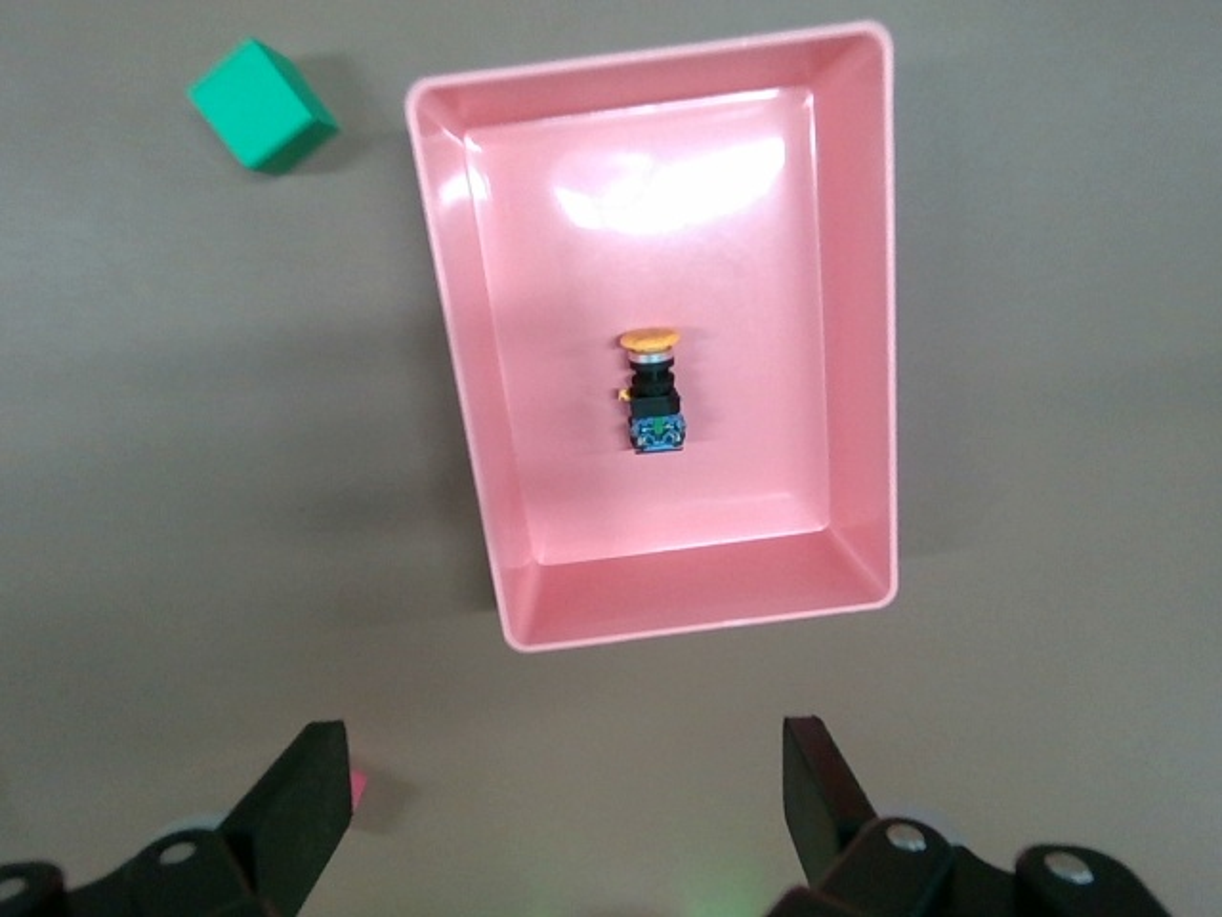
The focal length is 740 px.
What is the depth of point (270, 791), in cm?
12.0
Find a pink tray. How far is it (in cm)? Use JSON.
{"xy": [697, 190], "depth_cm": 46.4}
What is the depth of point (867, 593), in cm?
46.6
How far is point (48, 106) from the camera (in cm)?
44.1
